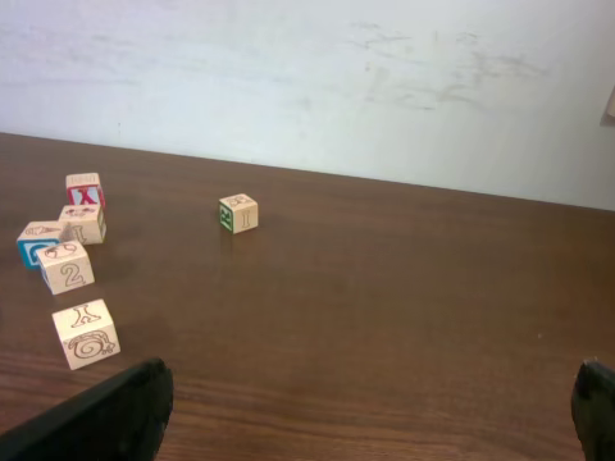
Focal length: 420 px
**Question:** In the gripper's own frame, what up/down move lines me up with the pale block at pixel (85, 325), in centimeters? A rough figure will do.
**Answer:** You'd move 10cm down.

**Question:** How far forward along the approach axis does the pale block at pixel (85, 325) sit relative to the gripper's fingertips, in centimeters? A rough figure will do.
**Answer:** 15cm along the approach axis.

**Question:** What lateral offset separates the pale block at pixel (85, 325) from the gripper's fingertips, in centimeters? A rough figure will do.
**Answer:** 19cm to the left or so.

